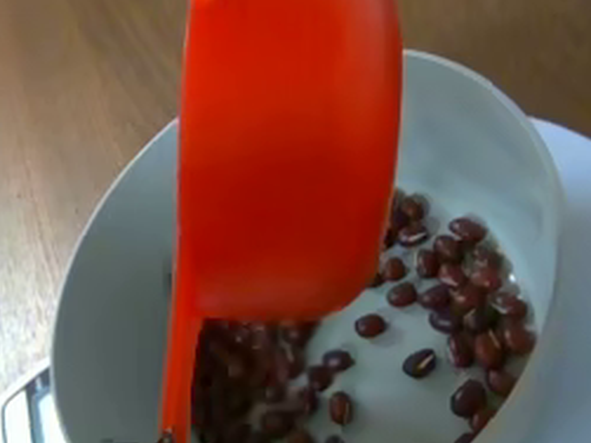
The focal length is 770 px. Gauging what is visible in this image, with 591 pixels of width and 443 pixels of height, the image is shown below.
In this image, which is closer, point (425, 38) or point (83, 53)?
point (425, 38)

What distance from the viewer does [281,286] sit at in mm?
108

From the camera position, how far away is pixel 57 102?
0.401 m

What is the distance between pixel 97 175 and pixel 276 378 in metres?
0.186

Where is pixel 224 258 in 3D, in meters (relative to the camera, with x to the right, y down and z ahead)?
(-0.010, 0.005, 0.105)

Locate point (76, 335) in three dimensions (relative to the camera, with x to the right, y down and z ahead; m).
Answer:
(-0.055, 0.029, 0.186)

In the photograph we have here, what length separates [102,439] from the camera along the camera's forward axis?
0.170 meters

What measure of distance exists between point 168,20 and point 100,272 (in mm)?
229

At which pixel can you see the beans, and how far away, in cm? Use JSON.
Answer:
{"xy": [422, 364], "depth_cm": 18.3}

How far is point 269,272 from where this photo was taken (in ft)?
0.350

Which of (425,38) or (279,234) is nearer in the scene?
(279,234)

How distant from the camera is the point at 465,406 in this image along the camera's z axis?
174 mm

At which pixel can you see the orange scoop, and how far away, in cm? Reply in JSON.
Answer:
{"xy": [288, 137], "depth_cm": 10.2}

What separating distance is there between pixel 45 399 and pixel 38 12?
29.0cm

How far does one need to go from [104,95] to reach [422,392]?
10.22 inches

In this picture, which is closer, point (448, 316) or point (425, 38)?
point (448, 316)

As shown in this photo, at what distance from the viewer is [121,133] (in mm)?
360

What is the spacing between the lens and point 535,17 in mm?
287

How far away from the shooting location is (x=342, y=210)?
10.5 centimetres
